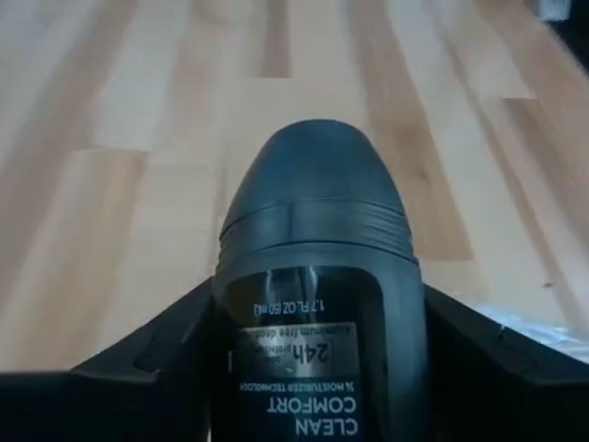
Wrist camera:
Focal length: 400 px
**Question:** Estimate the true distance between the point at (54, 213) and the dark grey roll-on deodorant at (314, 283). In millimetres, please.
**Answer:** 184 millimetres

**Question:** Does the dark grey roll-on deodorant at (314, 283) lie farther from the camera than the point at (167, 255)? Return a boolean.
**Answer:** false

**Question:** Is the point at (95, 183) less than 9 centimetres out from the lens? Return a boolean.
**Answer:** false

